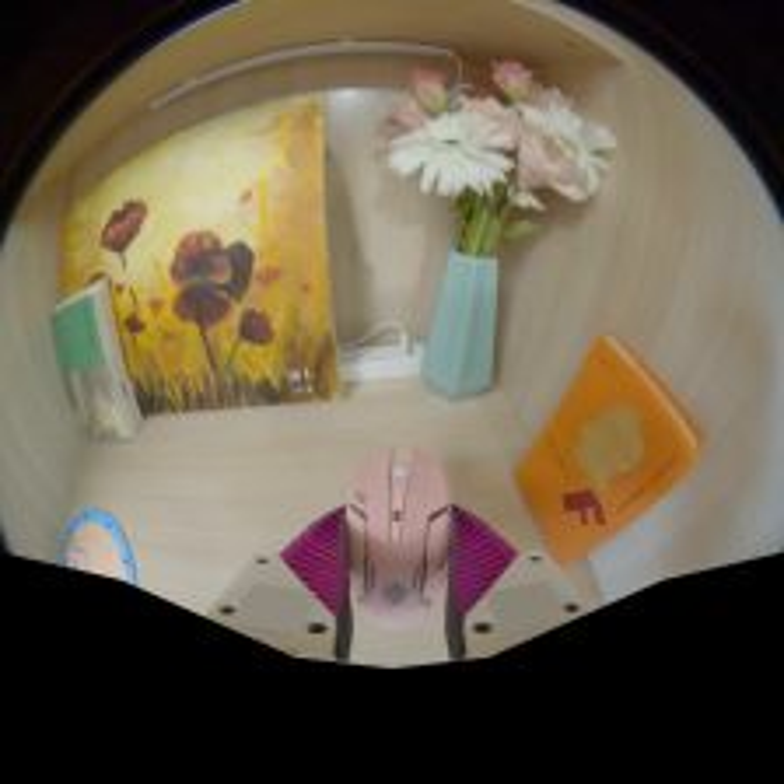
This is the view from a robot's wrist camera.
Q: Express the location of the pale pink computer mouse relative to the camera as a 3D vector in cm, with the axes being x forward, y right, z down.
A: (12.6, -0.4, 7.3)
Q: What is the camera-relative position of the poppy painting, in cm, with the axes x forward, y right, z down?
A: (27.5, -20.7, -16.9)
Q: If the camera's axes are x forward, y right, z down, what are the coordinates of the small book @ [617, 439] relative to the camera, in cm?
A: (18.5, 17.2, 3.7)
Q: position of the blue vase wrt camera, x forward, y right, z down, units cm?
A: (34.9, 7.8, -3.3)
